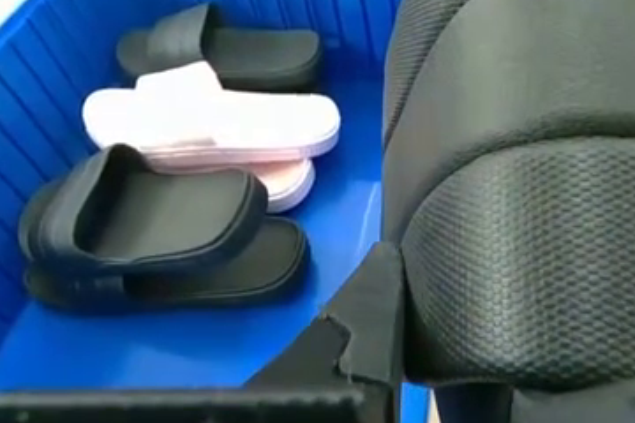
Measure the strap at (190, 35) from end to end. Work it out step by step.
True span ≈ 8.2 cm
Edges: (147, 50), (219, 26)
Span in the image = √((219 − 147)² + (50 − 26)²) = 76 px
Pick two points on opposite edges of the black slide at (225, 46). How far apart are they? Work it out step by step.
True span ≈ 22.8 cm
Edges: (123, 36), (320, 57)
Span in the image = √((320 − 123)² + (57 − 36)²) = 198 px
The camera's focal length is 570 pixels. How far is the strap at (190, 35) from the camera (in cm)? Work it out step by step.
Distance from the camera = focal length × true span / span in the image = 570 × 8.2 / 76 = 61.5 cm
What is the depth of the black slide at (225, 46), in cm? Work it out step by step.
Distance from the camera = focal length × true span / span in the image = 570 × 22.8 / 198 = 65.6 cm
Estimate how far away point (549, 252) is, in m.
0.067
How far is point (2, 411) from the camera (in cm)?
3.4
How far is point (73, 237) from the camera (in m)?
0.438
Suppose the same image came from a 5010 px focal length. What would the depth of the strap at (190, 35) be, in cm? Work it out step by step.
Distance from the camera = focal length × true span / span in the image = 5010 × 8.2 / 76 = 540.6 cm
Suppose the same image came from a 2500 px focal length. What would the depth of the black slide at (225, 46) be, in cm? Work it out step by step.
Distance from the camera = focal length × true span / span in the image = 2500 × 22.8 / 198 = 287.9 cm
